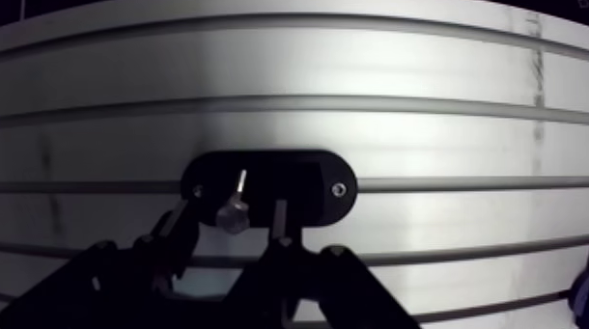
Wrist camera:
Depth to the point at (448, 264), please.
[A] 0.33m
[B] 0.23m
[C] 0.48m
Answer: [B]
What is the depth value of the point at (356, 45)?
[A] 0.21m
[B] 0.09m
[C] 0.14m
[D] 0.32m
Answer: [A]
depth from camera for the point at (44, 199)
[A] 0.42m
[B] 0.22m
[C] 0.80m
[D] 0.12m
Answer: [B]
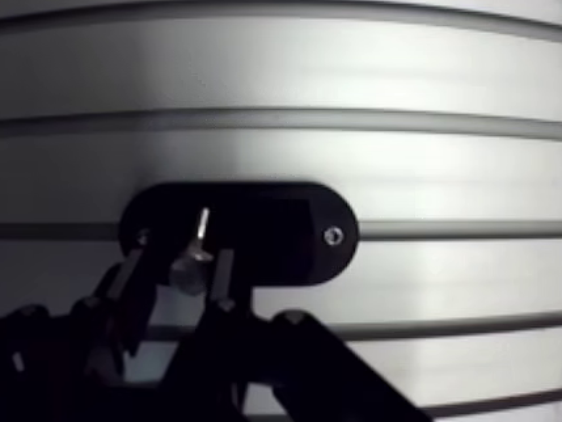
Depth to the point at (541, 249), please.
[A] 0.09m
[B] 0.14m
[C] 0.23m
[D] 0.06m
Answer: [C]
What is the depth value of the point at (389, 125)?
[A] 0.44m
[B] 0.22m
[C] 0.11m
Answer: [B]
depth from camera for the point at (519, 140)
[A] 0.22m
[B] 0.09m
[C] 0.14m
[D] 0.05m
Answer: [A]
